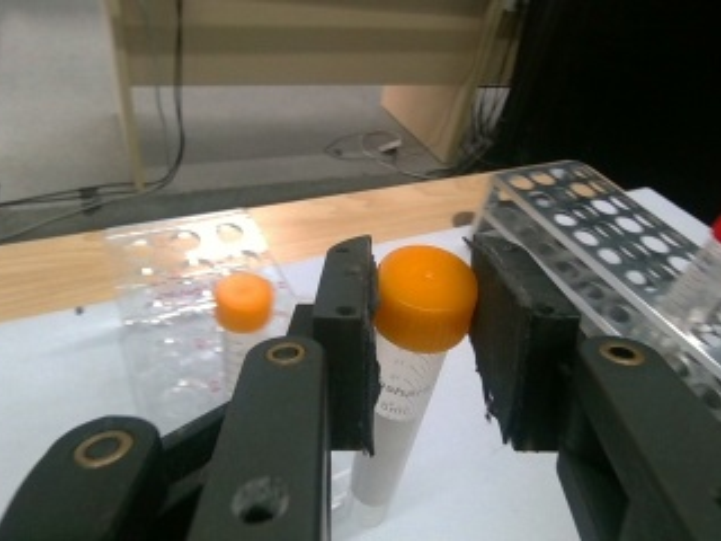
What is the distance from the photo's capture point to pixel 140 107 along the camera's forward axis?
146.1cm

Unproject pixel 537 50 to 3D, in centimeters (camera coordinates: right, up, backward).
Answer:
(48.8, 60.5, -132.9)

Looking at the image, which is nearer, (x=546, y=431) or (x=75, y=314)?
(x=546, y=431)

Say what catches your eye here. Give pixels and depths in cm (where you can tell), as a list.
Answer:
- clear rack (170, 339)
- orange-capped tube (424, 298): 9.1 cm

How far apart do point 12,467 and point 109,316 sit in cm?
9.9

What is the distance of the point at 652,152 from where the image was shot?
1144 millimetres

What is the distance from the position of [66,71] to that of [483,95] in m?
1.747

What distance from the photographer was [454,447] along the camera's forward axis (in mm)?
276

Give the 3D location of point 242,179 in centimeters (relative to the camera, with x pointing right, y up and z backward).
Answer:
(-40.3, 31.2, -168.3)

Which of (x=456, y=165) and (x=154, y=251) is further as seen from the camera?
(x=456, y=165)

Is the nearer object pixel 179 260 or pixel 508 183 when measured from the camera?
pixel 179 260

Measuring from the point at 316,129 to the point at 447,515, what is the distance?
196.2cm

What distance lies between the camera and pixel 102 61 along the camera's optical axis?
2.226m

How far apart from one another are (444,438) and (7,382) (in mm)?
241

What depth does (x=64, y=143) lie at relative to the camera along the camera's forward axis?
1687 millimetres

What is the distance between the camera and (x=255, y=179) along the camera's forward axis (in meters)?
1.696

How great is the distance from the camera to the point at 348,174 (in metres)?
1.810

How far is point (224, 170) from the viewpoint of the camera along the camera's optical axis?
1707 mm
